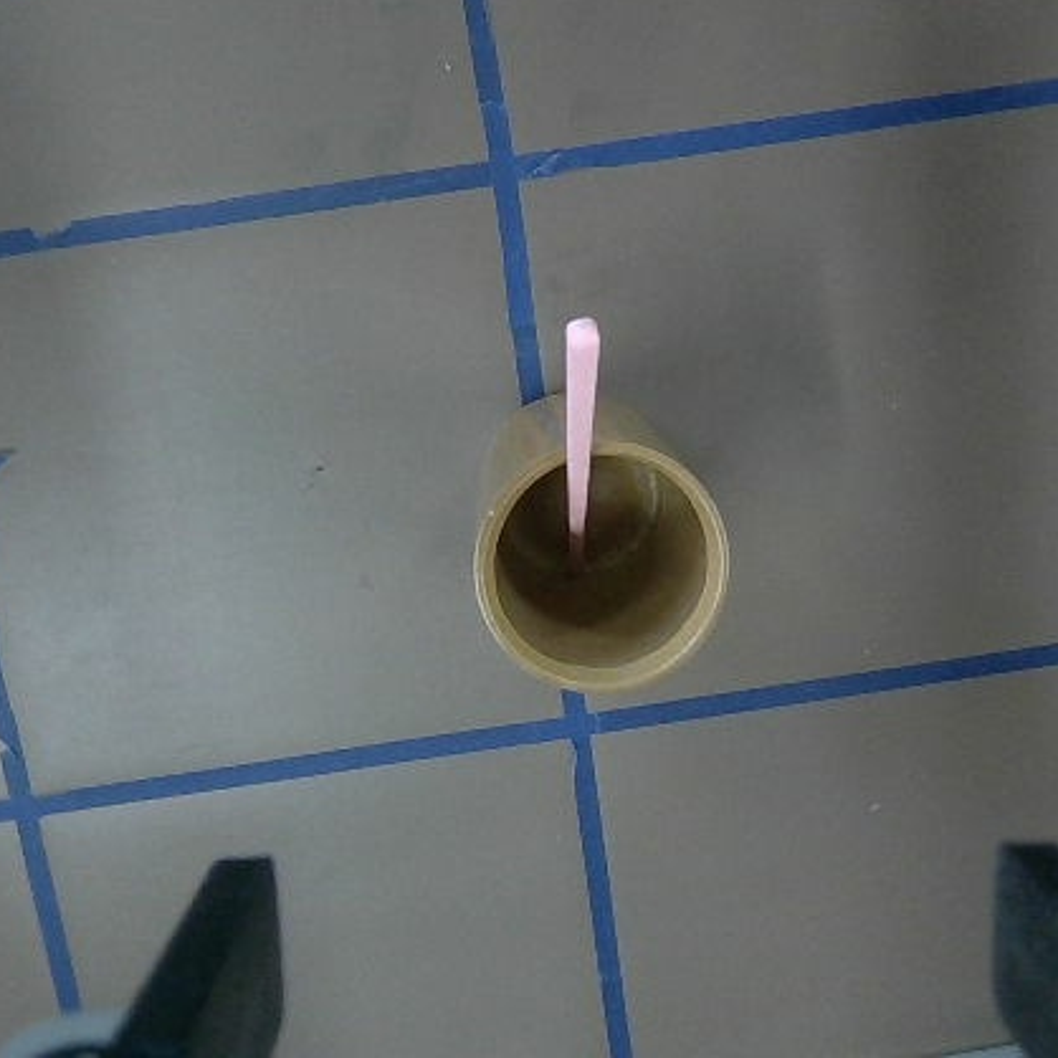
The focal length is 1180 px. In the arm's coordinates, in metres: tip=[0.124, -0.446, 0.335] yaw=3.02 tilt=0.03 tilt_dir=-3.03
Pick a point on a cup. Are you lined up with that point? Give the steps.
Cup: at (606, 626)
Where the gripper would land: (548, 510)
Error right in the image ≈ 0.018 m
Error up in the image ≈ -0.033 m
Image right, in the arm's axes = (cos(yaw), sin(yaw)) = (cos(3.02), sin(3.02)) = (-0.993, 0.121)
Image up, in the arm's axes = (-sin(yaw), cos(yaw)) = (-0.121, -0.993)
Move = error right * image right + error up * image up = 0.018 * (-0.993, 0.121) + (-0.033) * (-0.121, -0.993) = (-0.014, 0.035) m
Target = tip + move = (0.124, -0.446) + (-0.014, 0.035) = (0.110, -0.411) m
Distance to move = sqrt((-0.014)^2 + 0.035^2) = 0.038 m
Lined up (within 0.02 m)? 0.038 >= 0.02, so no
